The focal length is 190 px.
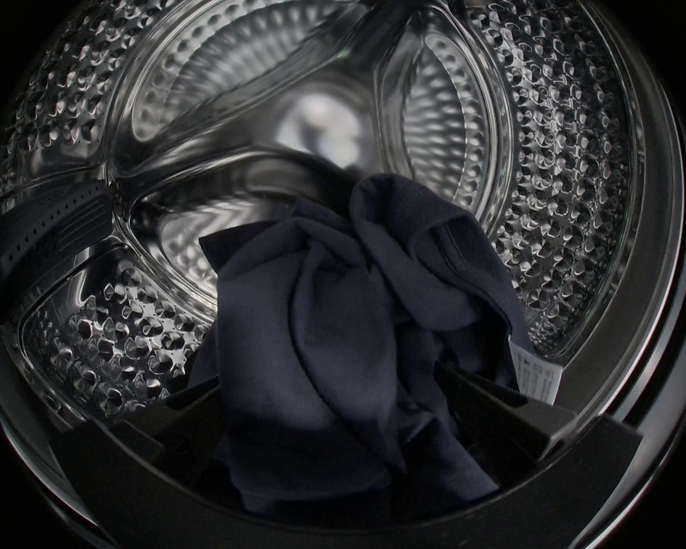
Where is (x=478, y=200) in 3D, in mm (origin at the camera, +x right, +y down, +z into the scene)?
(194, -105, 217)

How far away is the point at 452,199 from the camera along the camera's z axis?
217 millimetres

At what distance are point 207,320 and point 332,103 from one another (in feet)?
0.918

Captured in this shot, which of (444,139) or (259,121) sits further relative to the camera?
(444,139)

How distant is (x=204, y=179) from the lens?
134 millimetres

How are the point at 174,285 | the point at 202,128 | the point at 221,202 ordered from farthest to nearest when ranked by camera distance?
the point at 174,285 → the point at 221,202 → the point at 202,128

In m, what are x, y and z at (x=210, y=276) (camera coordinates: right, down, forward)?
(-0.167, 0.003, 0.204)

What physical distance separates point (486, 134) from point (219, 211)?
0.346 meters

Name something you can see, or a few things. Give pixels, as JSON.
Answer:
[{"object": "crumpled dark navy cloth garment", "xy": [343, 315]}]

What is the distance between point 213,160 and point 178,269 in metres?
0.148

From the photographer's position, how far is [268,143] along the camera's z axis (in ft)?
0.411

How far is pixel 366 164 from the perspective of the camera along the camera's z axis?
0.488 feet

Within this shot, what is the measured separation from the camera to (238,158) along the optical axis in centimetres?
12.8

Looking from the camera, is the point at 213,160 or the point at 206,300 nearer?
the point at 213,160

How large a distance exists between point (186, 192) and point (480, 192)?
1.177 feet

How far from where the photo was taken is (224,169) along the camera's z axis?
0.431 feet

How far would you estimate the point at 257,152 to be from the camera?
128 millimetres

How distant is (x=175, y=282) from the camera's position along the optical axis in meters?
0.189
